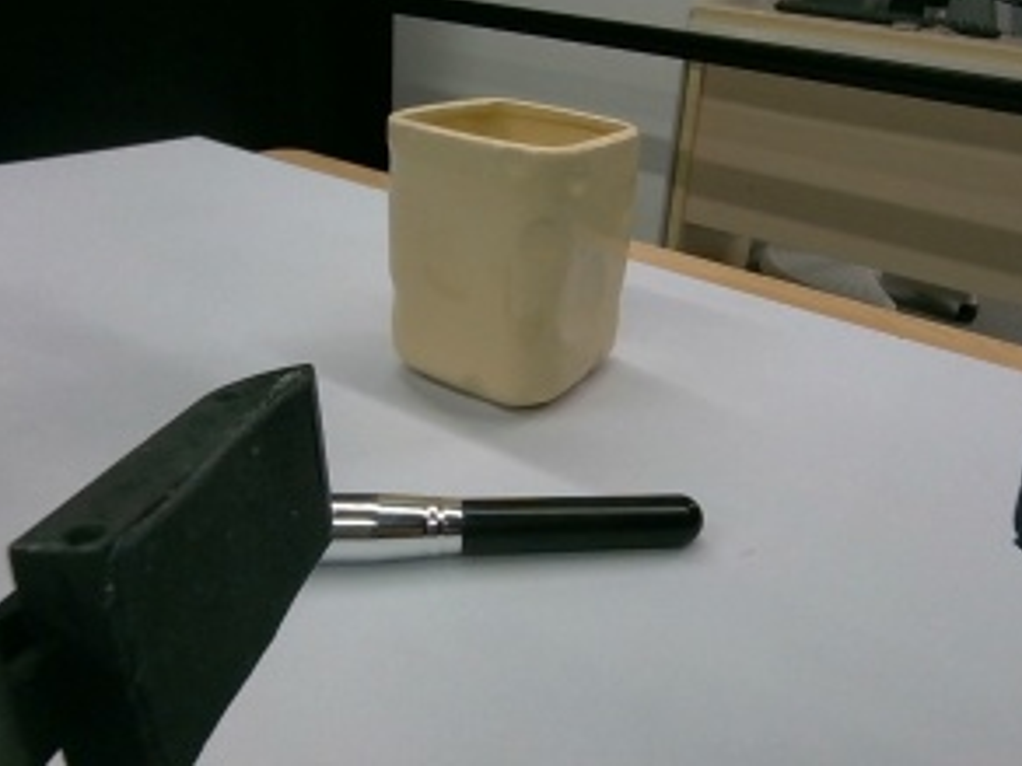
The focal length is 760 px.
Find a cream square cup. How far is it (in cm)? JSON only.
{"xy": [512, 169], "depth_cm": 26.5}
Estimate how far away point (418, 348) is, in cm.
32.1
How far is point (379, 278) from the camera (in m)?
0.431
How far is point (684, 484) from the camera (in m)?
0.283
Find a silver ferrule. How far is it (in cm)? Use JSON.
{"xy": [383, 526], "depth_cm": 22.8}
